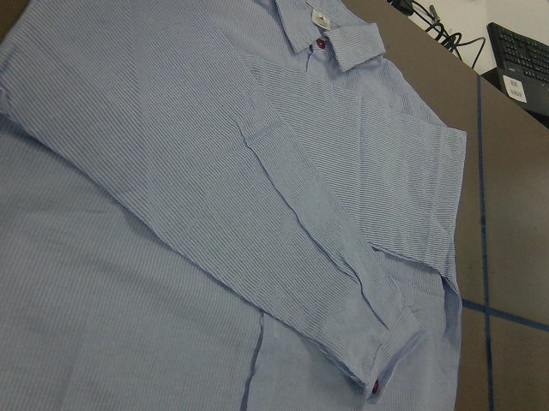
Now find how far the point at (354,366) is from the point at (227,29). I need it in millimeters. ~350 mm
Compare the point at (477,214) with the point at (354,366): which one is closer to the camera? The point at (354,366)
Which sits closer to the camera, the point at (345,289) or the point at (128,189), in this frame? The point at (128,189)
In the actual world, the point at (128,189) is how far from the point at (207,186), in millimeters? ~66 mm
